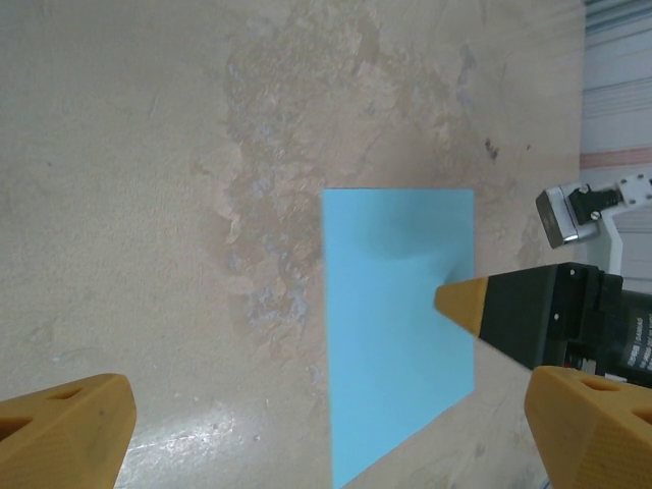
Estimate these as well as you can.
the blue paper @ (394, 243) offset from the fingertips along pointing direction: 19 cm.
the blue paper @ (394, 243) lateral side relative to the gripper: Right.
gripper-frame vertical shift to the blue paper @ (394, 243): Down 6 cm.
